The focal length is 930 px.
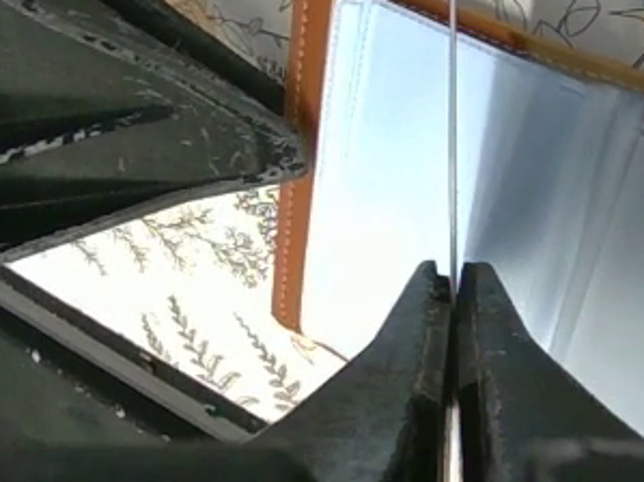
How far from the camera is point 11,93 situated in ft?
0.64

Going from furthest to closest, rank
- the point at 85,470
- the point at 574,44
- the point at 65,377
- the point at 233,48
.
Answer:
the point at 65,377 > the point at 233,48 > the point at 574,44 > the point at 85,470

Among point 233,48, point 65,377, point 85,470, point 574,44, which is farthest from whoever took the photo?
point 65,377

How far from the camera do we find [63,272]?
0.34 m

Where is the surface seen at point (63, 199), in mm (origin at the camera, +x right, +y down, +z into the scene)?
(-55, -10, 213)

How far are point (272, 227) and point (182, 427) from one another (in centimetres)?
10.3

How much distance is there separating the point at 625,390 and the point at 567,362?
0.01 metres

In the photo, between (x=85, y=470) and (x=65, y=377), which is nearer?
(x=85, y=470)

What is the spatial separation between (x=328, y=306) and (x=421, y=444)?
0.16 m

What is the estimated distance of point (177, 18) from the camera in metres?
0.21

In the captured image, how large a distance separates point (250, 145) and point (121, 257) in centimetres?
11.5

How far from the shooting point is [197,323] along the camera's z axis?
29.9 centimetres

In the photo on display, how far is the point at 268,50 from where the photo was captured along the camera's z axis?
0.769 feet

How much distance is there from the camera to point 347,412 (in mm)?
90

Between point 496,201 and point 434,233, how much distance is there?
21mm

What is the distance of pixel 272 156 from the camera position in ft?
0.70

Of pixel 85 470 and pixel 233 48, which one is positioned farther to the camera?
pixel 233 48

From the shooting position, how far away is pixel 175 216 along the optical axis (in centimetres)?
28.4

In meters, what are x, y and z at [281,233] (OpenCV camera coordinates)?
(-0.010, -0.002, 0.250)

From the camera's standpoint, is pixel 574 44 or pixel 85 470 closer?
pixel 85 470

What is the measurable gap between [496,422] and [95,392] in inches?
11.57

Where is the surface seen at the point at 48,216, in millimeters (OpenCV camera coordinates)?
(-58, -6, 211)

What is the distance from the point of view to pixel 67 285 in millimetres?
342
